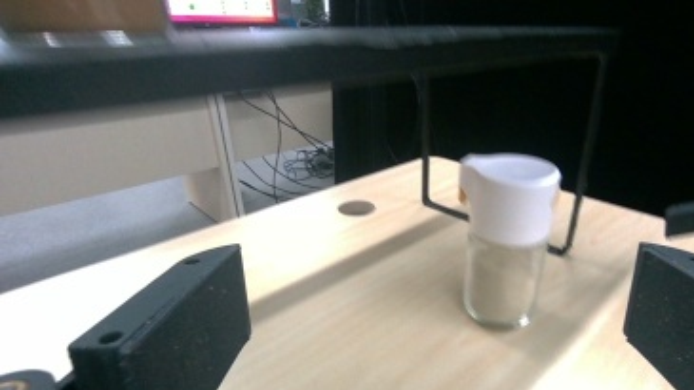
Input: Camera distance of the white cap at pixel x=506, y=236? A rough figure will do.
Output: Roughly 12 inches from the viewpoint.
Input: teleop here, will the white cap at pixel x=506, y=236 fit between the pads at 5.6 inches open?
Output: yes
